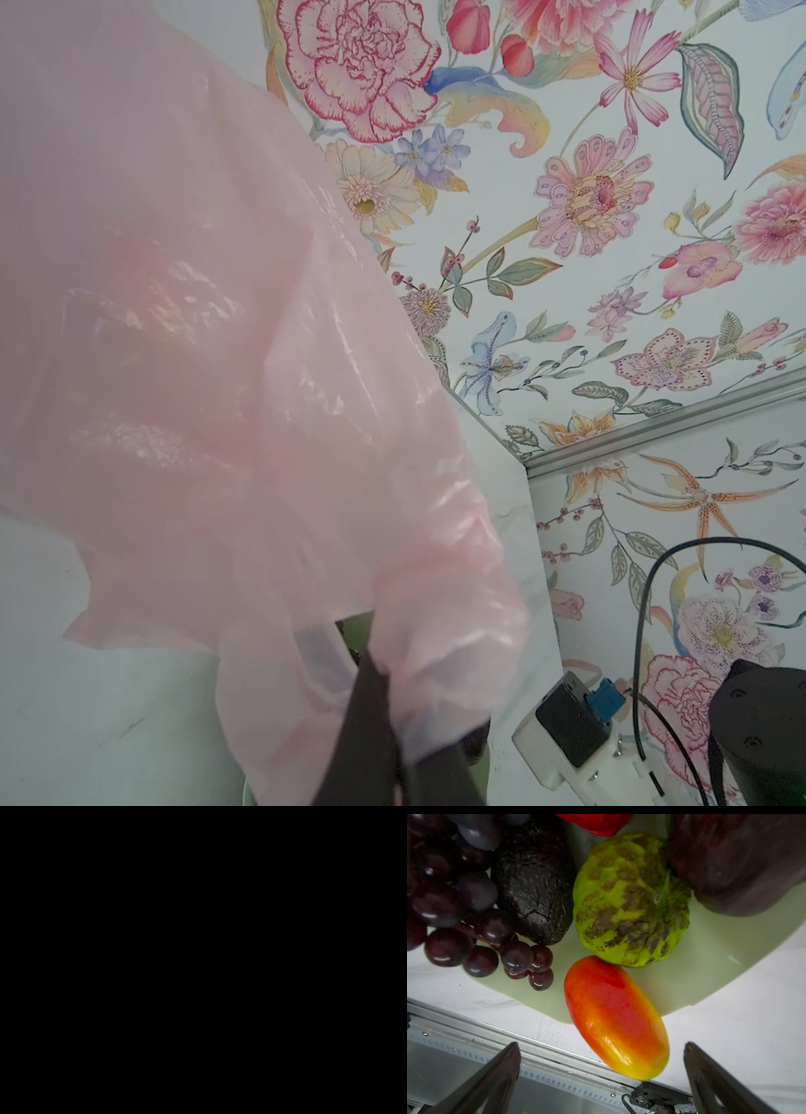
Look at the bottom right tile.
Checking alignment with the dark red fruit near x=750, y=860: does the arm go left or right? -> right
if the hand moves 2 inches straight ahead, does it still fall short of the green fruit near x=631, y=899
Return a boolean. -> false
What distance is the dark brown fruit near x=535, y=887 from the robot's fingertips, in inches? Roughly is fine. -> roughly 4 inches
lateral/vertical alignment correction for the green fruit near x=631, y=899
Report lengths in inches. Roughly is fine. -> right: 1 inch; up: 3 inches
How far is the mango near x=616, y=1018 from the end effector fingertips, in inches? Roughly is fine. -> roughly 1 inch
In the picture from the camera on the wrist, what's the up/down difference between the dark red fruit near x=750, y=860 and the gripper's direction line, in inches? Roughly is fine. -> up: 3 inches
